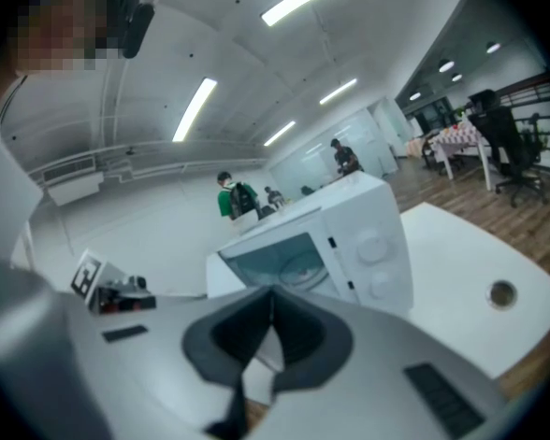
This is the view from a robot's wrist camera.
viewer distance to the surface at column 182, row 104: 1.998 m.
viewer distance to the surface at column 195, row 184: 3.344 m.
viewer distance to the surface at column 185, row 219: 2.892 m.
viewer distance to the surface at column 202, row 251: 2.939 m.
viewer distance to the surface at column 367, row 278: 0.192 m.
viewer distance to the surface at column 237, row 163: 4.388 m.
